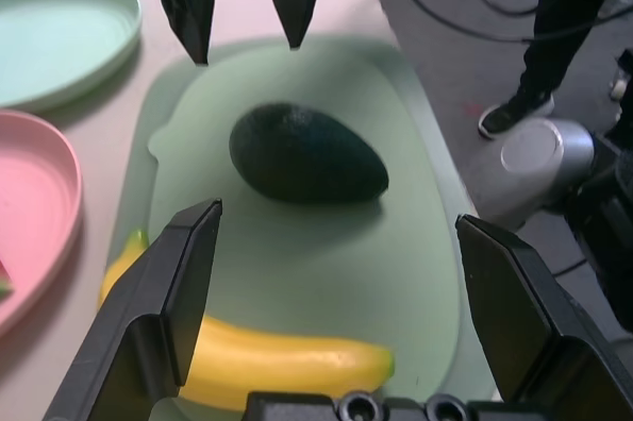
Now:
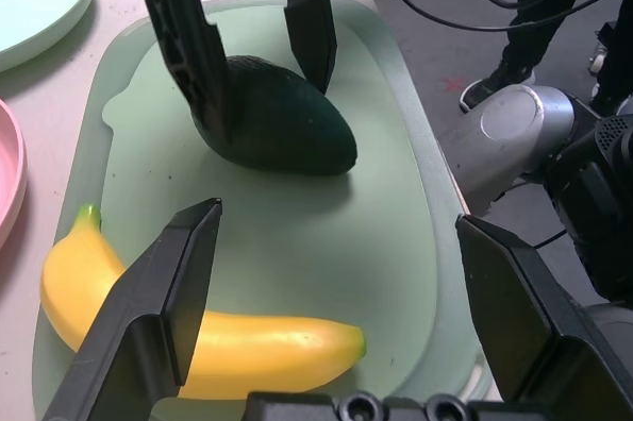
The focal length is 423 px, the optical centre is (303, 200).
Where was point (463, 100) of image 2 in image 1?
[482, 124]
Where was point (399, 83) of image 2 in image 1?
[423, 120]
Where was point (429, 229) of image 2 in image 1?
[451, 259]
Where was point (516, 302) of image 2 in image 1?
on the gripper
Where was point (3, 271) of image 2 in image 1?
[59, 288]
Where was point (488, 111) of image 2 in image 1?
[508, 144]
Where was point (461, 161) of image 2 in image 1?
[481, 191]
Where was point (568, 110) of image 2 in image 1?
[588, 144]
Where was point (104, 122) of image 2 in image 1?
[150, 153]
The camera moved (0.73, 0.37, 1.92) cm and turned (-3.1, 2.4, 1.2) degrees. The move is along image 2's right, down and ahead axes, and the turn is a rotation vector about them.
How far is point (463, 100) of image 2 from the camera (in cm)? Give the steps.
Same point in image 1: (482, 124)
Lens distortion: small
Corrected for the turn = (482, 124) rotated by (3.1, -2.4, -1.2) degrees = (462, 98)
Disparity in y = 98 − 100 = -2 px, too small to triangulate
Estimated depth ≈ 116.9 cm
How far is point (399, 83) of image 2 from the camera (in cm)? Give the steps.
Same point in image 1: (423, 120)
Lens distortion: small
Corrected for the turn = (423, 120) rotated by (3.1, -2.4, -1.2) degrees = (403, 95)
Disparity in y = 95 − 83 = 12 px
Pixels from centre = 95 − 200 = -105 px
Depth = (focal length × move down − pixels from centre × move ahead) ÷ disparity = (423 × 0.37 − (-105) × 1.92) ÷ 12 = (156.51 − (-201.6)) ÷ 12 = 358.11 ÷ 12 = 29.8 cm
